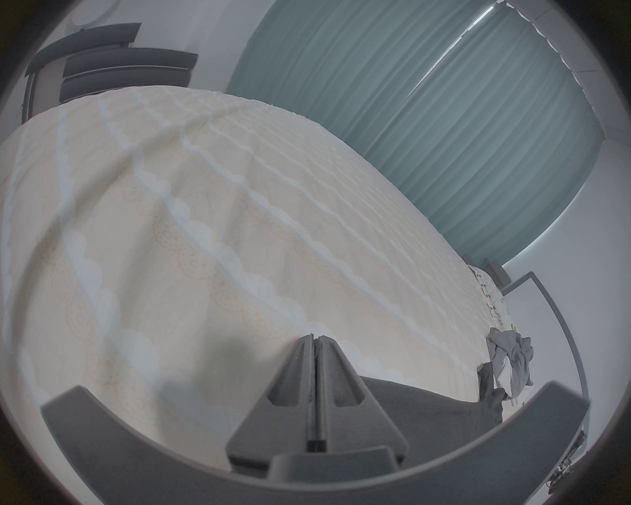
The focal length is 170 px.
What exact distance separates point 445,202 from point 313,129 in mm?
1165

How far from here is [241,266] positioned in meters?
0.11

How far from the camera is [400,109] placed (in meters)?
0.93

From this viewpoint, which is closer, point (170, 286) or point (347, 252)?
point (170, 286)

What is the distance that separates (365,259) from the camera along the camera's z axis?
208 millimetres

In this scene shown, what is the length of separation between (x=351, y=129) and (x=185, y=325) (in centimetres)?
152.3

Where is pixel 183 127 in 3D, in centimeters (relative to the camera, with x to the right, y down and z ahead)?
(-17.2, -16.6, 15.7)

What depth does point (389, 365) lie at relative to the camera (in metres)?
0.13

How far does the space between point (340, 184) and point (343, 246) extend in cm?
18.5

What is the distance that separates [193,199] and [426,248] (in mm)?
534

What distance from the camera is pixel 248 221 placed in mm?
141

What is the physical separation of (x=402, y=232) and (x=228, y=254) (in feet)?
1.23

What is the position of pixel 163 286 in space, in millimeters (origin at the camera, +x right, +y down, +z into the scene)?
(-85, 19, 76)

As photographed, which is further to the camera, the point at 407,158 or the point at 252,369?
the point at 407,158

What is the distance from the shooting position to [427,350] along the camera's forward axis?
17.0 centimetres

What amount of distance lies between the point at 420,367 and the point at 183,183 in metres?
0.30

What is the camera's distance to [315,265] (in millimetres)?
155

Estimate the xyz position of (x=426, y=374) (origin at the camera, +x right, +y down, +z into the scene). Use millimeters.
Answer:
(126, 136, 145)

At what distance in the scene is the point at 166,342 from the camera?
6.2 cm

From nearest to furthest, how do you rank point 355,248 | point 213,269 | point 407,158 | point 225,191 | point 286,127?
point 213,269
point 225,191
point 355,248
point 286,127
point 407,158

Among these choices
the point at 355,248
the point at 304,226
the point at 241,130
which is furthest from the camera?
the point at 241,130

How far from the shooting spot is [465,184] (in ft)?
3.22

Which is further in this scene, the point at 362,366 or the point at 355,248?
the point at 355,248
